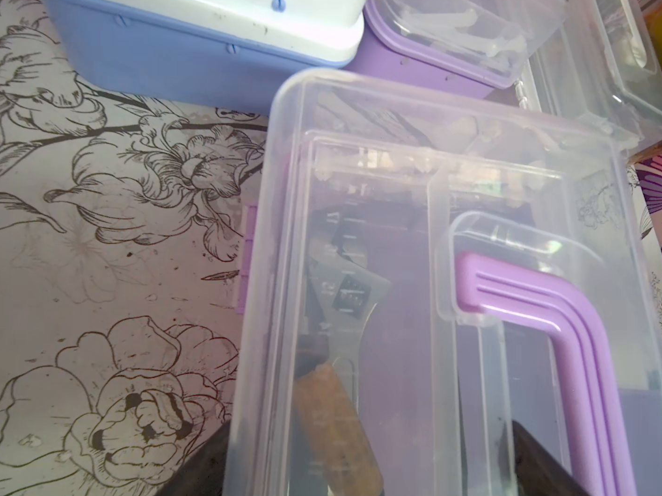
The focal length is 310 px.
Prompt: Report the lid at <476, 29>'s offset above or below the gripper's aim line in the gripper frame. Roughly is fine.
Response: 5 in up

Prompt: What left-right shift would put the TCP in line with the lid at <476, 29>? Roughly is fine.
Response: 3 in right

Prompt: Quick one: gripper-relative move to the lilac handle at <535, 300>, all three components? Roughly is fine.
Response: 2 in right / 1 in up / 1 in forward

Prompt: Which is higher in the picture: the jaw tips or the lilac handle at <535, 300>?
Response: the lilac handle at <535, 300>

